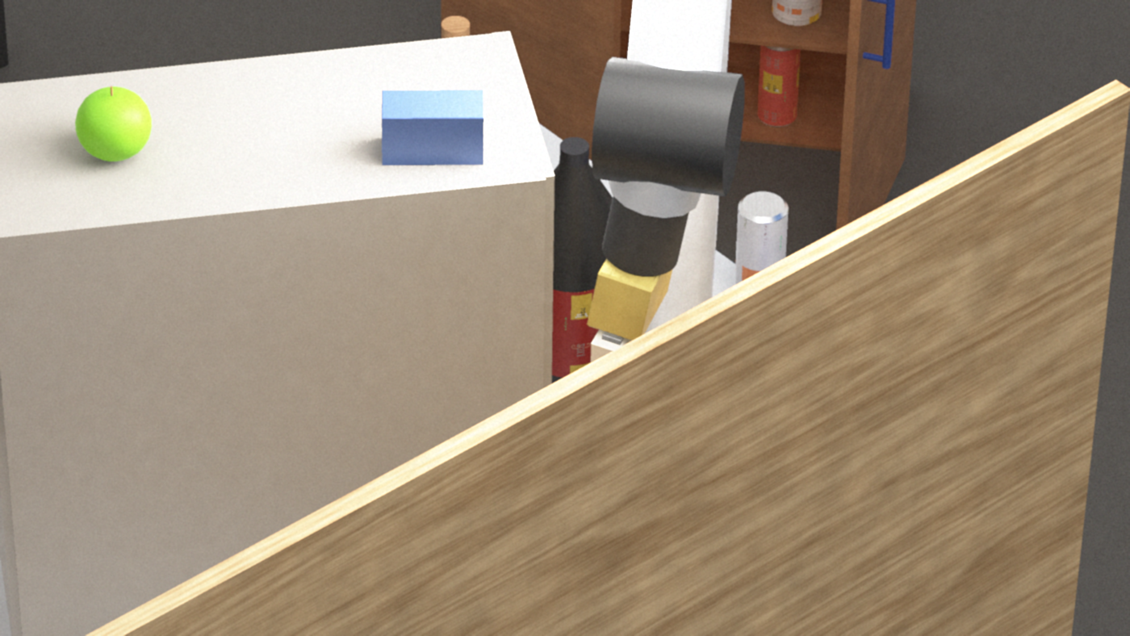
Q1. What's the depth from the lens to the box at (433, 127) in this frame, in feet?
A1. 14.4 feet

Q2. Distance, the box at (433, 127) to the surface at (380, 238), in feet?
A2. 0.4 feet

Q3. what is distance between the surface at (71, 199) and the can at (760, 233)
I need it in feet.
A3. 3.0 feet

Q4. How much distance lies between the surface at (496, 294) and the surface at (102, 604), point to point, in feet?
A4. 1.7 feet

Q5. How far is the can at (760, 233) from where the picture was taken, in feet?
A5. 16.4 feet

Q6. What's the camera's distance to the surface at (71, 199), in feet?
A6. 14.3 feet

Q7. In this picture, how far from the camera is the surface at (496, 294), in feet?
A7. 14.7 feet

